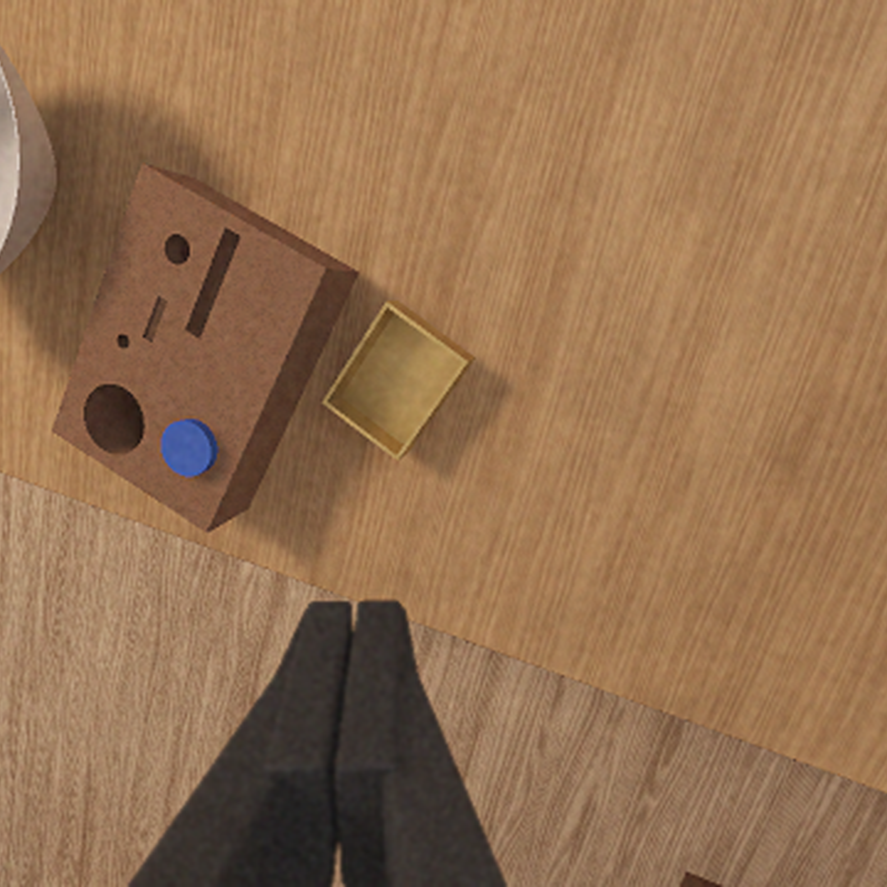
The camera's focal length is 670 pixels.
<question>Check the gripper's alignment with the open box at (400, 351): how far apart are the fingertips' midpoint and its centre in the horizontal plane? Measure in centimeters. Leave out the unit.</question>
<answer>8.9</answer>
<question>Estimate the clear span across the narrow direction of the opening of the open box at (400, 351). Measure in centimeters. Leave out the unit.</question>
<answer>5.9</answer>
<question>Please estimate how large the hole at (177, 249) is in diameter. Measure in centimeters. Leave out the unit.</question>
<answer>1.9</answer>
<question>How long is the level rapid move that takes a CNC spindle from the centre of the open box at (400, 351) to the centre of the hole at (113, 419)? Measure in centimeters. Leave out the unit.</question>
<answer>19.3</answer>
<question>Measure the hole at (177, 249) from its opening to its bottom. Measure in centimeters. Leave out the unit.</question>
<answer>1.8</answer>
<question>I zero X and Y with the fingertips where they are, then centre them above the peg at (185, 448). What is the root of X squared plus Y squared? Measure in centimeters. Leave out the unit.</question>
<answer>22.1</answer>
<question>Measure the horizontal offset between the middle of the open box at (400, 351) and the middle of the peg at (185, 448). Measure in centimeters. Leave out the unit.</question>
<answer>13.7</answer>
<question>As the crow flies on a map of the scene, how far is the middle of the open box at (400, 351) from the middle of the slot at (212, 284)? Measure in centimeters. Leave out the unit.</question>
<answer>12.4</answer>
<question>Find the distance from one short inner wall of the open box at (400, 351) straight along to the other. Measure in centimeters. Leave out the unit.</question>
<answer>7.5</answer>
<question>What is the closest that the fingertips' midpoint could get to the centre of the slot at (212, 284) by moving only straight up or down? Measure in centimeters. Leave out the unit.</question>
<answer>20.9</answer>
